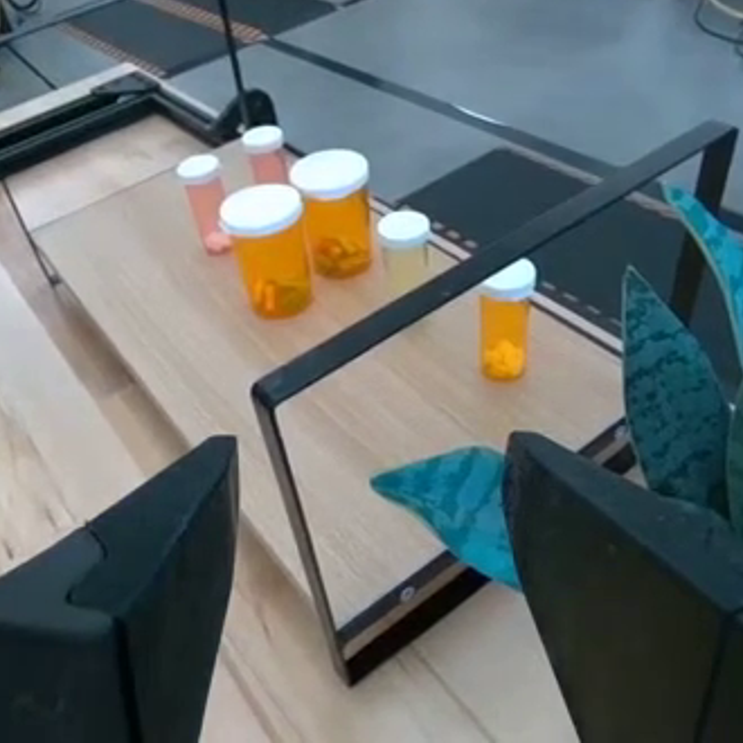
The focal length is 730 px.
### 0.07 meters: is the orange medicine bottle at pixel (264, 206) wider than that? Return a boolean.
False

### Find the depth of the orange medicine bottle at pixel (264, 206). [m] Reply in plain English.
By my estimate, the orange medicine bottle at pixel (264, 206) is 0.394 meters from the camera.

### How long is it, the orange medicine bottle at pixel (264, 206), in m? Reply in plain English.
The real-world length of the orange medicine bottle at pixel (264, 206) comes to approximately 0.074 meters.

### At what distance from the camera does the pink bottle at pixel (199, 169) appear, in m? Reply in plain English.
The pink bottle at pixel (199, 169) sits 0.451 meters from the camera.

